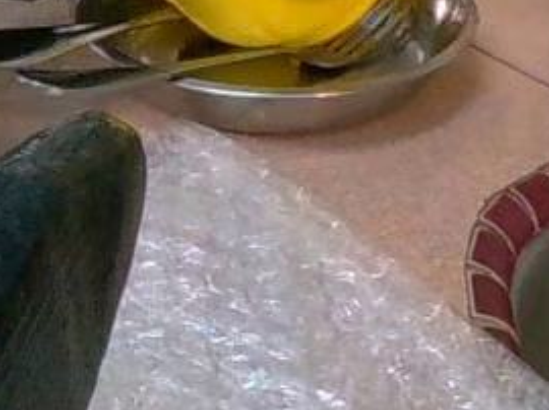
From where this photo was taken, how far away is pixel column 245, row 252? 22.2 cm
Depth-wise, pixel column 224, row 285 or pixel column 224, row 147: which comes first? pixel column 224, row 285
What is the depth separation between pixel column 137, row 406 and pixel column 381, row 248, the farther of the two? 6.1 cm
